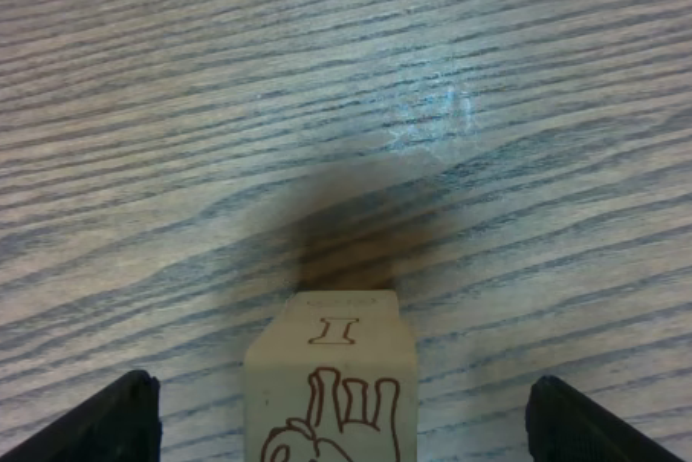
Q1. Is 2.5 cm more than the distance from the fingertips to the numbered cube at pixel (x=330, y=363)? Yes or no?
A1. Yes.

